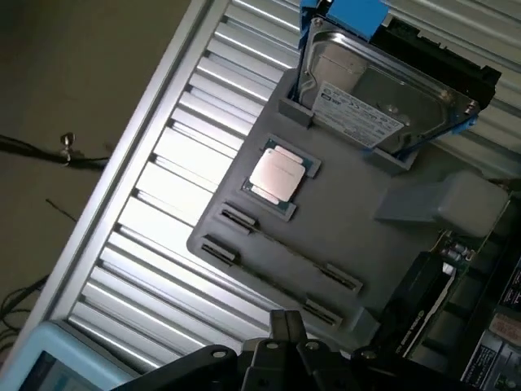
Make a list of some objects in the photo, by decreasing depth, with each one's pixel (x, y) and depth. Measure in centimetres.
- gray plastic tray: [327, 258], 30.4 cm
- silver CPU processor: [275, 177], 29.6 cm
- silver CPU processor: [353, 89], 20.2 cm

